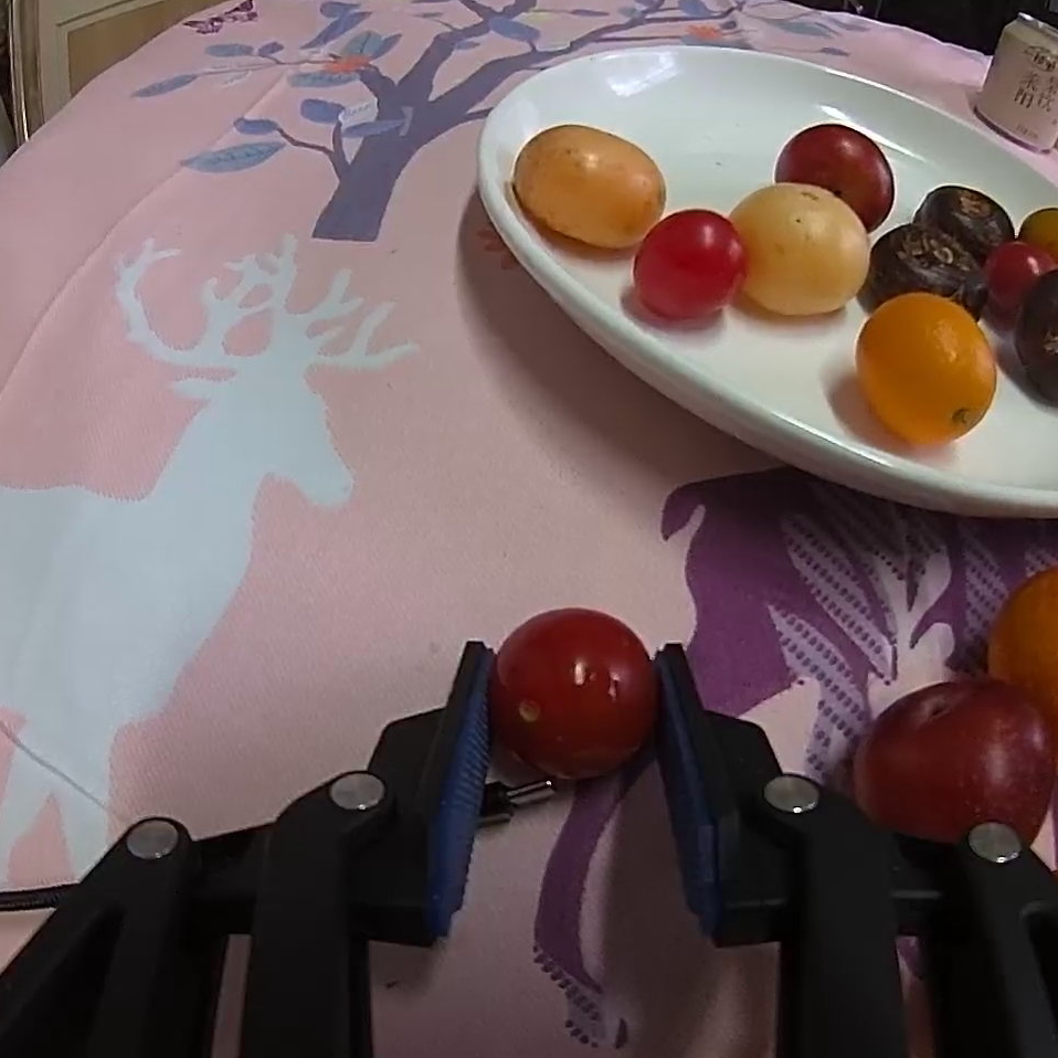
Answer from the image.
The red fruit at 952,757 sits, compared with the round cherry tomato at 571,687, to the right in the photo.
Along the camera's depth axis, the red fruit at 952,757 relative to the white oval plate at 712,114 is closer.
The direction the white oval plate at 712,114 must move sideways to be horizontally centred in the image is left.
toward the round cherry tomato at 571,687, the camera-relative depth direction for the white oval plate at 712,114: closer
